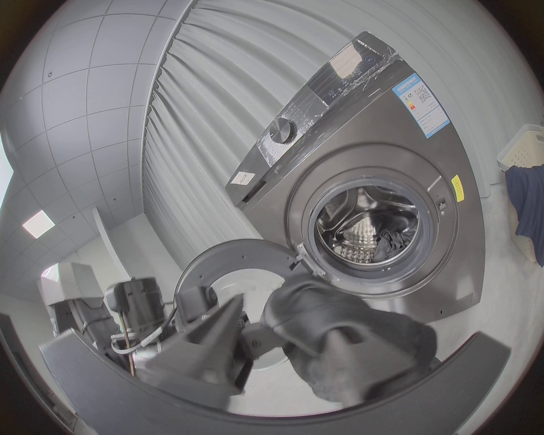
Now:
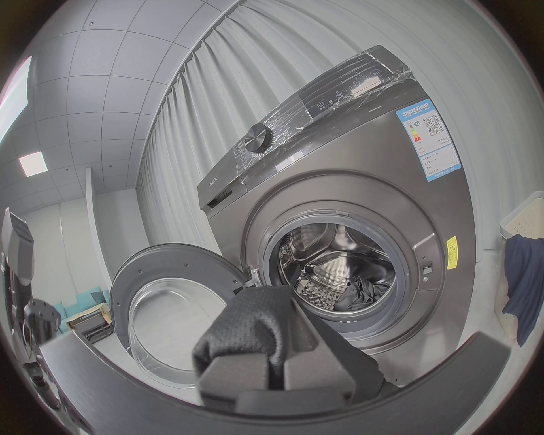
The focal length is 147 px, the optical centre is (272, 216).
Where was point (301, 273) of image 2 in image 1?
[333, 241]
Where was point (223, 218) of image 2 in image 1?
[262, 208]
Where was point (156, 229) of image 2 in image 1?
[177, 243]
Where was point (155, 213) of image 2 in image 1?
[172, 229]
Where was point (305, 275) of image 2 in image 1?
[337, 242]
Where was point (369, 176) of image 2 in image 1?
[382, 142]
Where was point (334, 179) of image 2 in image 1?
[355, 150]
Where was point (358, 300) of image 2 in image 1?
[391, 249]
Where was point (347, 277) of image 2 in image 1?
[374, 234]
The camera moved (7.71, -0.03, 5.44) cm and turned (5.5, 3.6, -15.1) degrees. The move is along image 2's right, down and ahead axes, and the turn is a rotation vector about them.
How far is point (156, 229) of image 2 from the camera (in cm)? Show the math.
In image 1: (177, 243)
Lens distortion: too large to triangulate
Depth ~ 235.4 cm
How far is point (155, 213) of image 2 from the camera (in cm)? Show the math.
In image 1: (172, 229)
Lens distortion: too large to triangulate
Depth ~ 223.5 cm
